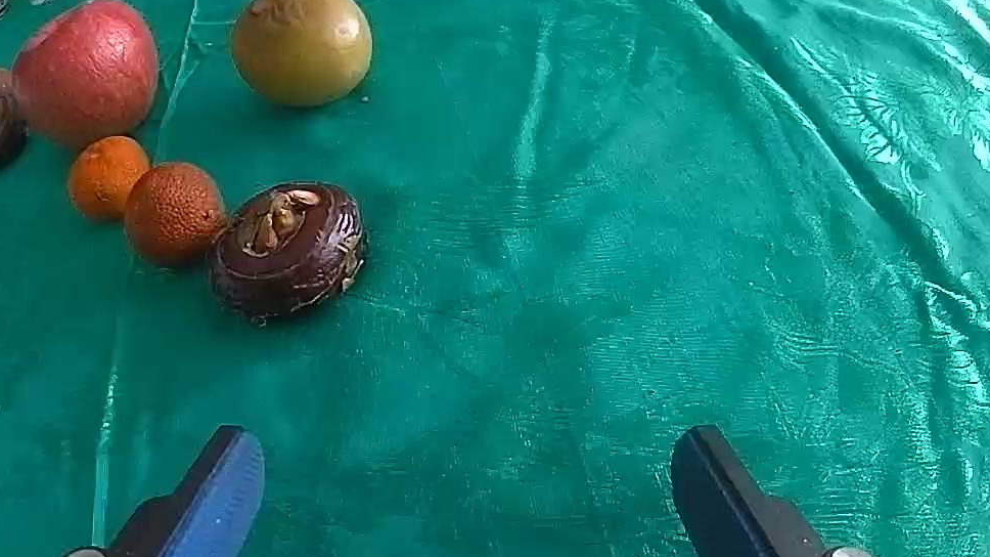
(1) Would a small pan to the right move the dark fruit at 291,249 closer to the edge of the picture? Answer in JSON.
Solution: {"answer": "yes"}
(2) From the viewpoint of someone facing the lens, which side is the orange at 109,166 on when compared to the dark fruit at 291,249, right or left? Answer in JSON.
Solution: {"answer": "right"}
